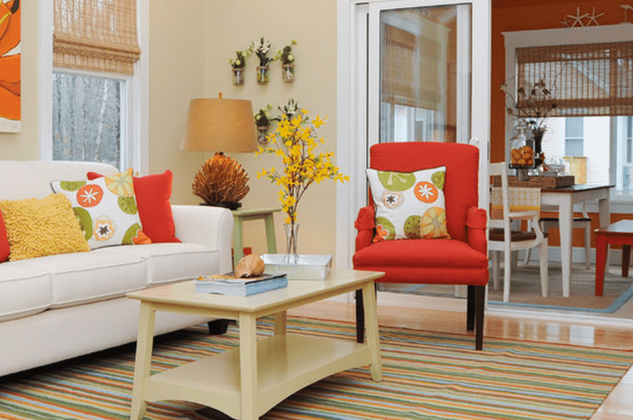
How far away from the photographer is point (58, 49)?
4.97m

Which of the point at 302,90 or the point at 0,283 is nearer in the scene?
the point at 0,283

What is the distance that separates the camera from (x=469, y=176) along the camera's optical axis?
15.7 ft

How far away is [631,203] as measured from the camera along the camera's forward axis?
860 centimetres

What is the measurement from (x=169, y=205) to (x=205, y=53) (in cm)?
196

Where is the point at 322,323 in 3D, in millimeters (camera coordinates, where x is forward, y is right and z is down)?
(4836, 35, 628)

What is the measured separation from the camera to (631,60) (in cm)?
859

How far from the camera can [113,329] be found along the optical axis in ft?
12.6

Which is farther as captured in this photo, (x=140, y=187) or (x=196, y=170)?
(x=196, y=170)

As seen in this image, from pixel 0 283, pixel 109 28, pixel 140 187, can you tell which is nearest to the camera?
pixel 0 283

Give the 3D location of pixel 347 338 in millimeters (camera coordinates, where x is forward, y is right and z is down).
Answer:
(4421, 154, 651)

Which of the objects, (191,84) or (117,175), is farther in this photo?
(191,84)

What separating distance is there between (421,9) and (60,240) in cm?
277

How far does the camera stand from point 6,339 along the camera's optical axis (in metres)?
3.31

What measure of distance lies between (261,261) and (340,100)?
2584mm

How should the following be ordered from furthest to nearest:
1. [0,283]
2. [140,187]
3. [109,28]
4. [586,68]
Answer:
[586,68] → [109,28] → [140,187] → [0,283]

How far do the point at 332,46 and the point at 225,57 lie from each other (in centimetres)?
86

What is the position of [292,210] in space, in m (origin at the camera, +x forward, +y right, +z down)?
(3.55, -0.10, 0.00)

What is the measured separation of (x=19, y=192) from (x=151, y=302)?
4.99 ft

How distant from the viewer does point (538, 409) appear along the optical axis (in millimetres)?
3242

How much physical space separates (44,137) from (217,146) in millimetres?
1006

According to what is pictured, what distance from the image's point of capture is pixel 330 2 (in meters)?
5.68

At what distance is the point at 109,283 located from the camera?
3.76m
